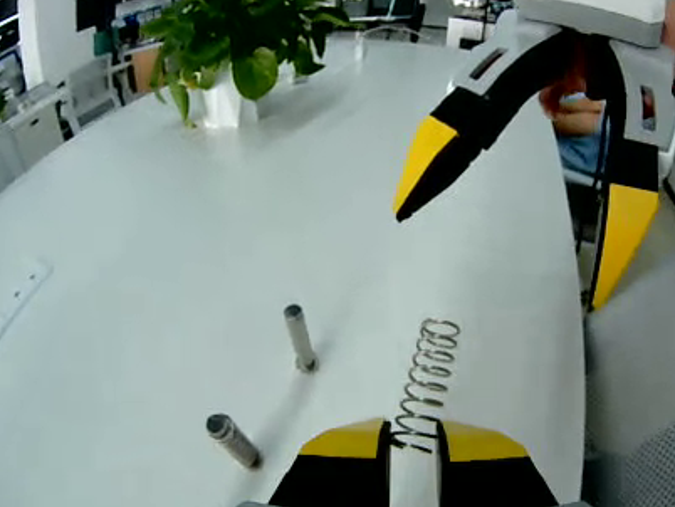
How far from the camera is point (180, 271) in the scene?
1.065 feet

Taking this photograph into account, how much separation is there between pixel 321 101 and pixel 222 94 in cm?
21.9

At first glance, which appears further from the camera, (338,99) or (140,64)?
(140,64)

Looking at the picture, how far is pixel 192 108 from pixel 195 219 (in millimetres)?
329

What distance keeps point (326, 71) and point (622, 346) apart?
975 millimetres

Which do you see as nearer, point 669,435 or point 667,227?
point 669,435

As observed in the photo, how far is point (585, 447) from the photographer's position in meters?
0.18

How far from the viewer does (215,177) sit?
0.46 m

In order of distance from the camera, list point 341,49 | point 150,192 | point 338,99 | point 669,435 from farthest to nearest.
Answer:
point 341,49
point 338,99
point 150,192
point 669,435

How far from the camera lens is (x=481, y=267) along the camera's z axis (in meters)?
0.30

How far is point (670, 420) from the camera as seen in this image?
0.13m

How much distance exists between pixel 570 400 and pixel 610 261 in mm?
150

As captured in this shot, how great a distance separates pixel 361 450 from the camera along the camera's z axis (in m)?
0.09

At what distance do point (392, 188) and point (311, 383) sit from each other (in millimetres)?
257

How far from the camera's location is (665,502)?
9.8 centimetres

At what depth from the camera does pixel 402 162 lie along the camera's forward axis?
46.3cm

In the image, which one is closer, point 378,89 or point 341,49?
point 378,89

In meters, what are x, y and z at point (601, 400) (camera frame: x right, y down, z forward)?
(0.191, 0.109, 0.192)

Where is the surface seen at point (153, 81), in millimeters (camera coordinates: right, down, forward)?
(-380, -336, 580)

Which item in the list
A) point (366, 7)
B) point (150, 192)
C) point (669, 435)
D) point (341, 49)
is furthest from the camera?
point (366, 7)

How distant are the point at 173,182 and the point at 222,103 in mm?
192

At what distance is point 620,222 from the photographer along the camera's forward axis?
3.96 inches

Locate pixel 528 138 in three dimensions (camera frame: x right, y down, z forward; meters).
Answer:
(0.331, -0.213, 0.546)
